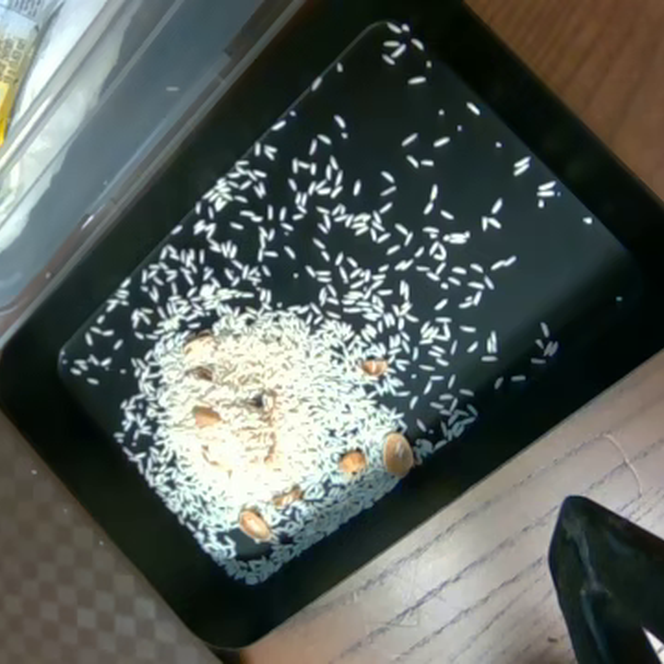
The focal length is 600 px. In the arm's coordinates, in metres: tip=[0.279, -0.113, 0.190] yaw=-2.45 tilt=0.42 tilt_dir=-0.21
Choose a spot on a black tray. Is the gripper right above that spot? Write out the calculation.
Black tray: at (227, 609)
Where the gripper would land: (362, 361)
Error right in the image ~ -0.066 m
Error up in the image ~ -0.134 m
Image right, in the arm's axes = (cos(yaw), sin(yaw)) = (cos(-2.45), sin(-2.45)) = (-0.770, -0.638)
Image up, in the arm's axes = (-sin(yaw), cos(yaw)) = (0.638, -0.770)
Move = error right * image right + error up * image up = -0.066 * (-0.770, -0.638) + (-0.134) * (0.638, -0.770) = (-0.035, 0.145) m
New position = tip + move = (0.279, -0.113) + (-0.035, 0.145) = (0.244, 0.032) m
Length of the move = sqrt((-0.035)**2 + 0.145**2) = 0.149 m
Lined up (within 0.02 m)? 0.149 >= 0.02, so no
